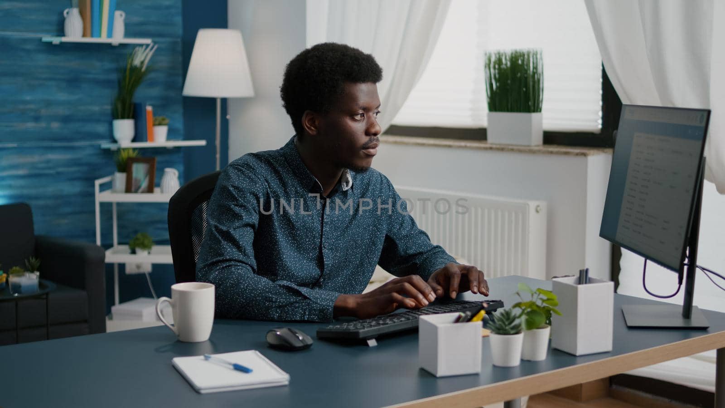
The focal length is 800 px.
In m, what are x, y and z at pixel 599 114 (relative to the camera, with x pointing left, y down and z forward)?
(-0.96, -0.36, 3.24)

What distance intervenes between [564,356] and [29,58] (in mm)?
3553

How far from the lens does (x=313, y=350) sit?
1392mm

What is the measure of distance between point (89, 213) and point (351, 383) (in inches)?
136

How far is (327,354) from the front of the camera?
53.9 inches

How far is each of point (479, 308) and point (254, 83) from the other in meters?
3.44

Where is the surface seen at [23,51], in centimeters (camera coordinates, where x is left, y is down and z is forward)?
(172, -77, 408)

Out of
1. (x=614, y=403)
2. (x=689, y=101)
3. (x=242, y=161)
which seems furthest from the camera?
(x=614, y=403)

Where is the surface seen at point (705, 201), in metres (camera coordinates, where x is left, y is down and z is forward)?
(-1.25, -0.01, 2.93)

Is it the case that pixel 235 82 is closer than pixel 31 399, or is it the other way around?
pixel 31 399

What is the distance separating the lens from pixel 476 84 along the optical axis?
12.3 ft

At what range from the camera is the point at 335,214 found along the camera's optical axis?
191cm

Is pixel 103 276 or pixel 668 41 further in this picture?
pixel 103 276

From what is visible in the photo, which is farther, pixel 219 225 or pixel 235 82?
pixel 235 82

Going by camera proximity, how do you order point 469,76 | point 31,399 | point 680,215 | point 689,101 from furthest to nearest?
point 469,76, point 689,101, point 680,215, point 31,399

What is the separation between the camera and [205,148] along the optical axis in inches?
186

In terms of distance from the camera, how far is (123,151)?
165 inches

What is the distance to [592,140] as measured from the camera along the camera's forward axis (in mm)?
3268

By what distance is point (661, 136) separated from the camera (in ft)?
5.08

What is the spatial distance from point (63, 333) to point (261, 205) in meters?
2.13

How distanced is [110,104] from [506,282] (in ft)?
9.91

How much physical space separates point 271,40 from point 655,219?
3.17 metres

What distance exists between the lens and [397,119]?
420cm
